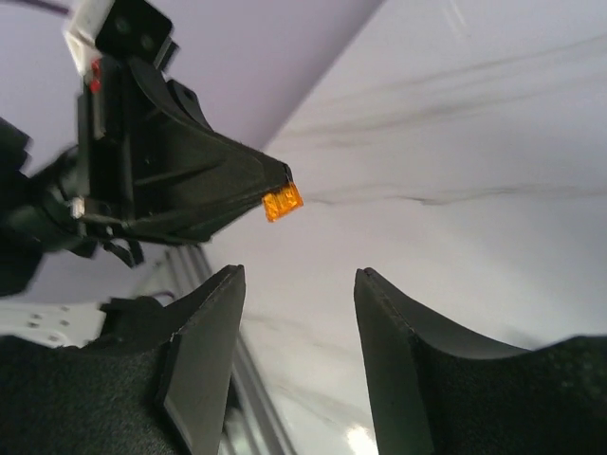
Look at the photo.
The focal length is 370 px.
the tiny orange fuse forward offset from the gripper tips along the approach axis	37 mm.
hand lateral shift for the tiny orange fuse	7 mm to the left.
